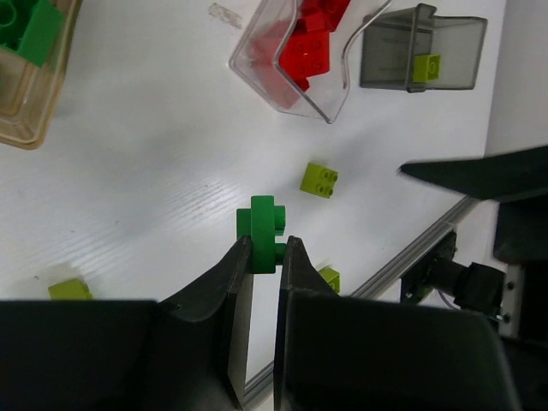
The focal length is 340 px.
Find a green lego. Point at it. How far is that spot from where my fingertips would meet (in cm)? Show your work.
Where the fingertips would meet: at (260, 246), depth ~ 14.9 cm
Green lego: at (320, 179), depth ~ 35.9 cm
Ahead = object depth - fingertip depth = 35.9 - 14.9 = 21.0 cm
Right of the fingertips ~ 5.6 cm
Down from the fingertips ~ -4.8 cm
Total distance = sqrt(ahead**2 + right**2 + down**2) = sqrt(21.0**2 + 5.6**2 + (-4.8)**2) = 22.3 cm
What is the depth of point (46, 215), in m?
0.223
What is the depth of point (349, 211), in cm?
44.2
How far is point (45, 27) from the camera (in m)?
0.170
